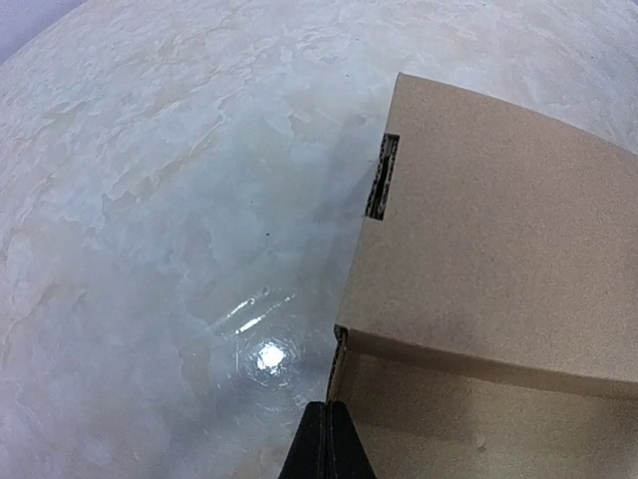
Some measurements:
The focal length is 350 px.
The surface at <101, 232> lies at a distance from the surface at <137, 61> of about 5.5 in.
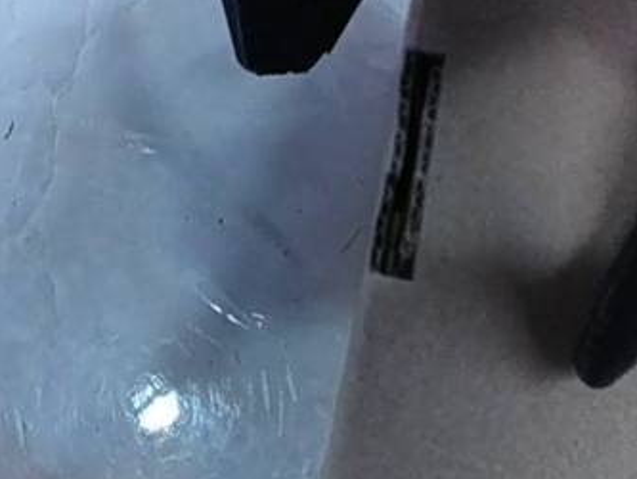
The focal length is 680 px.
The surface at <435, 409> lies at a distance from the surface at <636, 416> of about 1.0 in.
